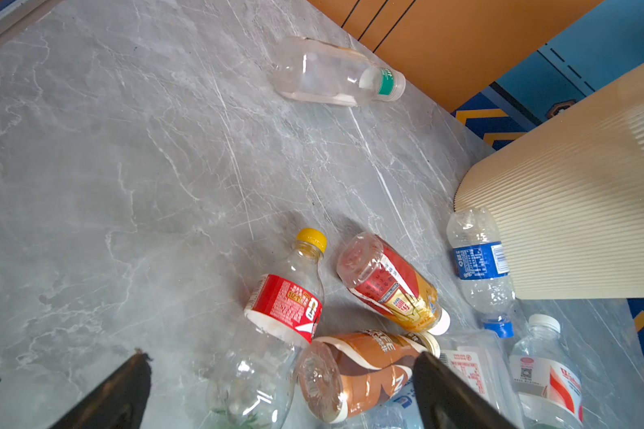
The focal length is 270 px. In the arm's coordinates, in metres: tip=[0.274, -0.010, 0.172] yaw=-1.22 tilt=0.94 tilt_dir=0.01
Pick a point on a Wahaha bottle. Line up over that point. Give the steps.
Wahaha bottle: pixel (253, 381)
Where the gripper would land: (199, 352)
Offset right in the picture: about 0.028 m
Offset up in the picture: about -0.016 m
Picture right, in the arm's axes = (cos(yaw), sin(yaw)) = (cos(-1.22), sin(-1.22)) = (0.344, -0.939)
Picture up, in the arm's axes = (-sin(yaw), cos(yaw)) = (0.939, 0.344)
Move = offset right * picture right + offset up * picture up = 0.028 * (0.344, -0.939) + (-0.016) * (0.939, 0.344) = (-0.005, -0.032) m
New position = tip + move = (0.274, -0.010) + (-0.005, -0.032) = (0.269, -0.042) m
Distance to move = sqrt((-0.005)^2 + (-0.032)^2) = 0.032 m
Lined up already (within 0.02 m)? 0.032 >= 0.02, so no
